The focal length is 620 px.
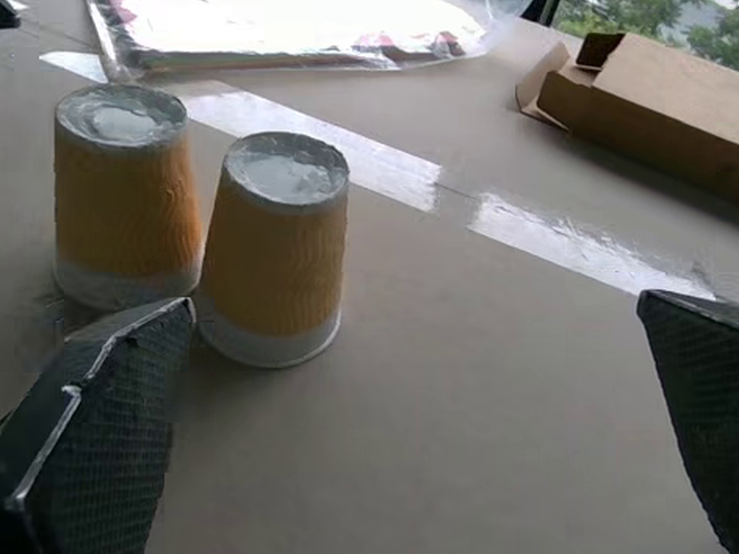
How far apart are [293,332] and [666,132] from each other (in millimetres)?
356

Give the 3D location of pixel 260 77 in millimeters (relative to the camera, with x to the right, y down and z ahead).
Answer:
(-83, -153, 466)

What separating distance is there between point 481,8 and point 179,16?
0.29 meters

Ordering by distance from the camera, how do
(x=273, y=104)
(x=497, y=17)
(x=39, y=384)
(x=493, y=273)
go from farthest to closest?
(x=497, y=17)
(x=273, y=104)
(x=493, y=273)
(x=39, y=384)

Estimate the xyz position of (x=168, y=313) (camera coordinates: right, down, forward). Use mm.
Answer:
(-30, 6, 92)

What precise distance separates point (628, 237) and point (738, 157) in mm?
136

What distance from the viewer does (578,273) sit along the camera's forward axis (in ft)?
1.20

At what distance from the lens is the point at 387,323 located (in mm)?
305

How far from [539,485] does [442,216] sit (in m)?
0.18

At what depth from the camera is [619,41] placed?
1.970 feet

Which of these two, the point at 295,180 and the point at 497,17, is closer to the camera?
the point at 295,180

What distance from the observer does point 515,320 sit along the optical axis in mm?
324

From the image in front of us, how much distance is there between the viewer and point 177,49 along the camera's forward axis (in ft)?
1.42

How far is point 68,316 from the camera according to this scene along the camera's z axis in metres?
0.27

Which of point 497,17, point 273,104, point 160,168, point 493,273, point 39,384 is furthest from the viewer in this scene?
point 497,17

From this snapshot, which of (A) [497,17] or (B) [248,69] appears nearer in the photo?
(B) [248,69]

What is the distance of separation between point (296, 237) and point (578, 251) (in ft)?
0.68

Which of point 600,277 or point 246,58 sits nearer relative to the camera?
point 600,277

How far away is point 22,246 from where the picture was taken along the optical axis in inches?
11.58

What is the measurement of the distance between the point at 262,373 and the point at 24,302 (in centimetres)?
11.2

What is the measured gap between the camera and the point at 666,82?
0.52 metres

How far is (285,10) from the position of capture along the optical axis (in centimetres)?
53.4

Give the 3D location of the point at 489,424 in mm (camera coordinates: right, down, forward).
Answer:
(52, 64, 273)
